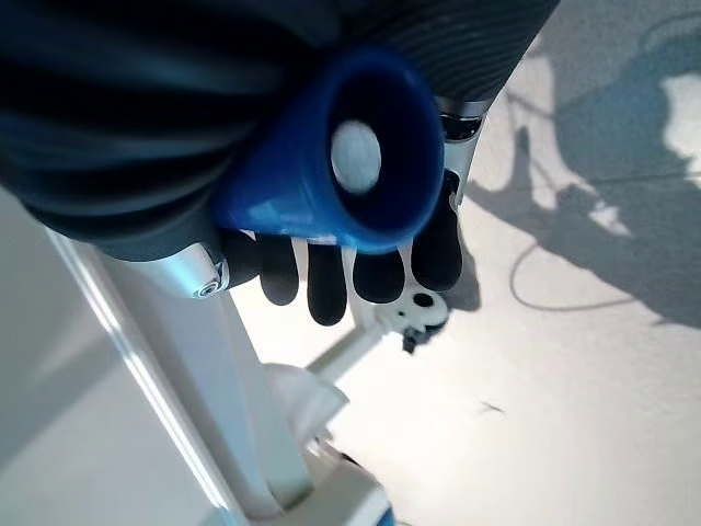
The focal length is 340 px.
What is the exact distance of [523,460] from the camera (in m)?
0.686

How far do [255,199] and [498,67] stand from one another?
0.174 feet

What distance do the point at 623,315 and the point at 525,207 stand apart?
0.198 meters

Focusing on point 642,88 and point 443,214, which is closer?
point 443,214

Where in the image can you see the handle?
(362, 153)

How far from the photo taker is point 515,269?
52.9 centimetres

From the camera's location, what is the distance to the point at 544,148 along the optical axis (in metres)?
0.440

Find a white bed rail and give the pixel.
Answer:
(185, 382)

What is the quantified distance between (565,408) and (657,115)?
44.7 cm

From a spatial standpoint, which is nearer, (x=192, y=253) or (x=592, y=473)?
(x=192, y=253)

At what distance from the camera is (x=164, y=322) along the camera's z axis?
0.190 meters

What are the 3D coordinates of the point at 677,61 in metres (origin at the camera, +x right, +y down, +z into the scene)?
(0.348, -0.221, 0.340)

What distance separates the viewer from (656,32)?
13.35 inches

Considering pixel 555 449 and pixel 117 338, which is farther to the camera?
pixel 555 449

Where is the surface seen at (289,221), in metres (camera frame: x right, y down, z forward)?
(-0.008, -0.010, 0.062)

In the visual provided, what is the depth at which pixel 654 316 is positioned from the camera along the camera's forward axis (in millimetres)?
452

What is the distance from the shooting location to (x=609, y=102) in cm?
38.6

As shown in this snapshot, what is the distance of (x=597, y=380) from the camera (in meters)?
0.530

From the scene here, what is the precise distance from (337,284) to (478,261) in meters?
0.497
